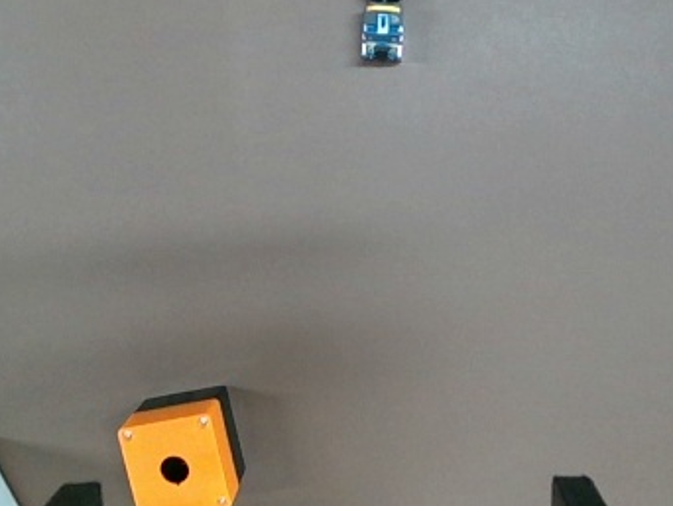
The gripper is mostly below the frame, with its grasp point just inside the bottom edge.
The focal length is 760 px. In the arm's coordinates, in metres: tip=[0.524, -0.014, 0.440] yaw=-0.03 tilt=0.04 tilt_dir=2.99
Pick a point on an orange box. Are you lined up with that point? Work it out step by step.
Orange box: at (180, 440)
Where the gripper would land: (380, 229)
Error right in the picture ≈ -0.148 m
Error up in the picture ≈ -0.148 m
Picture right, in the arm's axes = (cos(yaw), sin(yaw)) = (cos(-0.03), sin(-0.03)) = (1.000, -0.030)
Picture up, in the arm's axes = (-sin(yaw), cos(yaw)) = (0.030, 1.000)
Move = error right × picture right + error up × picture up = -0.148 × (1.000, -0.030) + (-0.148) × (0.030, 1.000) = (-0.152, -0.144) m
Goal = tip + move = (0.524, -0.014) + (-0.152, -0.144) = (0.372, -0.158) m
Length of the move = √((-0.152)² + (-0.144)²) = 0.209 m
Lined up (within 0.02 m)? 0.209 ≥ 0.02, so no
